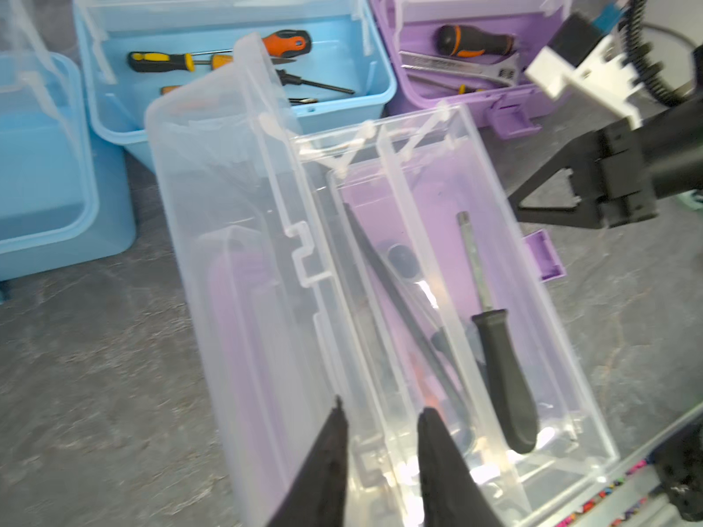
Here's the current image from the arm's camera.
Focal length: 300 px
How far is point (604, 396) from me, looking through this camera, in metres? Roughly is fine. 0.33 metres.
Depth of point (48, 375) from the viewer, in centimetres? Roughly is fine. 28 centimetres.
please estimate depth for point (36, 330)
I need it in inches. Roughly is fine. 11 inches.
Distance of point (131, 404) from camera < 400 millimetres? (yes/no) Yes.
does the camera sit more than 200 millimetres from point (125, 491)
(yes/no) Yes.
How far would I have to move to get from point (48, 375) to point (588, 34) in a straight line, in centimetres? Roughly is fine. 50 centimetres.
